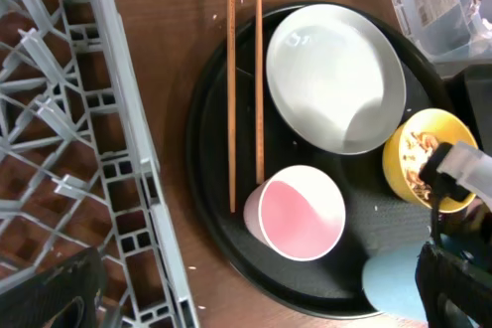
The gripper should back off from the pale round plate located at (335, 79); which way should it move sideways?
Left
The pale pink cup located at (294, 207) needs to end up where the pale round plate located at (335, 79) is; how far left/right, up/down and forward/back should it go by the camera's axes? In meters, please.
Right by 0.059 m; up by 0.144 m; forward by 0.082 m
